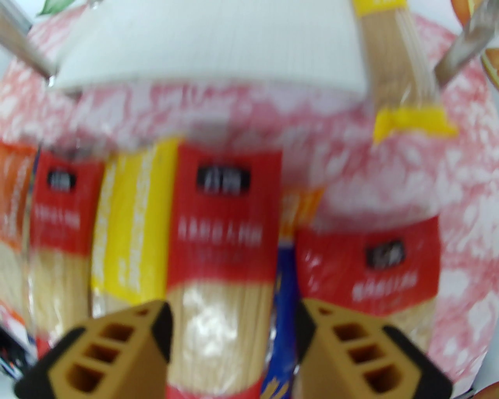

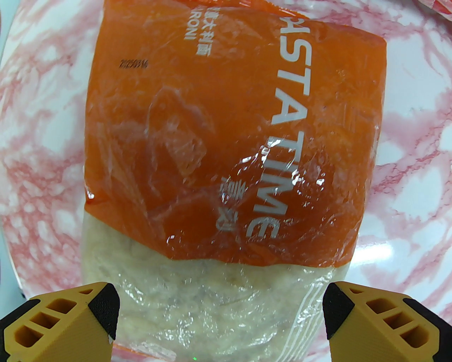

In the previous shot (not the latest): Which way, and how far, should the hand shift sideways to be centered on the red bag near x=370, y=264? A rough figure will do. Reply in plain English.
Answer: The TCP must translate sideways to align with the red bag near x=370, y=264, by 0.11 meters right.
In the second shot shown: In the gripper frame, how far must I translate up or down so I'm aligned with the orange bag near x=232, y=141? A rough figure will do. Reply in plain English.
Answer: The gripper's vertical error to the orange bag near x=232, y=141, expressed in its own frame, is 0.05 meters up.
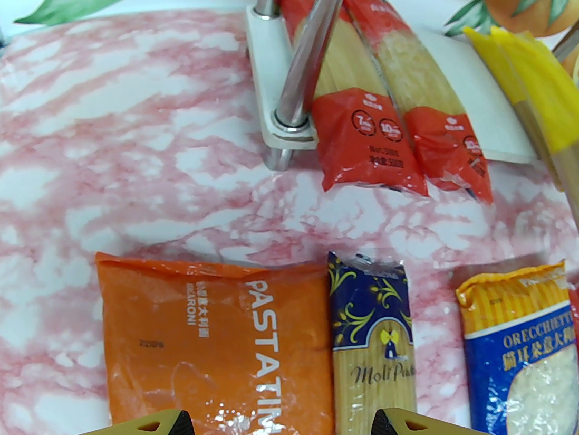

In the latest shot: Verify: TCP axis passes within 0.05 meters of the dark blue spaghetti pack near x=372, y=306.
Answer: no
